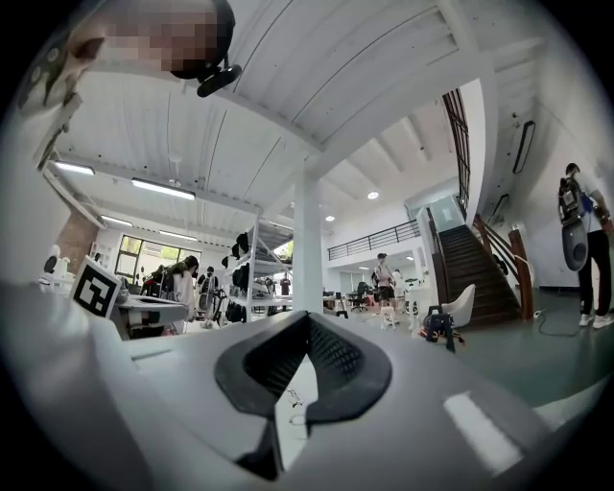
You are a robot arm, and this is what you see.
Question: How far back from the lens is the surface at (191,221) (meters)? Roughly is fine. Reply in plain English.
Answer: The surface at (191,221) sits 3.4 m from the camera.

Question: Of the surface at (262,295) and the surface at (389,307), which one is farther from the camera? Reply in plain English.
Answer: Of the surface at (389,307) and the surface at (262,295), the camera is farther from the surface at (389,307).

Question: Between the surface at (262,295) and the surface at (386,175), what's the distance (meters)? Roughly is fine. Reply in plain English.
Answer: A string stretched from the surface at (262,295) to the surface at (386,175) would measure 7.2 m.

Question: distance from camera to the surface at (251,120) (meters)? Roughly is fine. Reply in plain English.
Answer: The surface at (251,120) appears at a camera distance of 1.1 m.

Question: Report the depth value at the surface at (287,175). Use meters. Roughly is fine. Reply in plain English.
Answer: From the lens, the surface at (287,175) is about 2.2 m away.

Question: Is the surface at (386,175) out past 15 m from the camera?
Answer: no

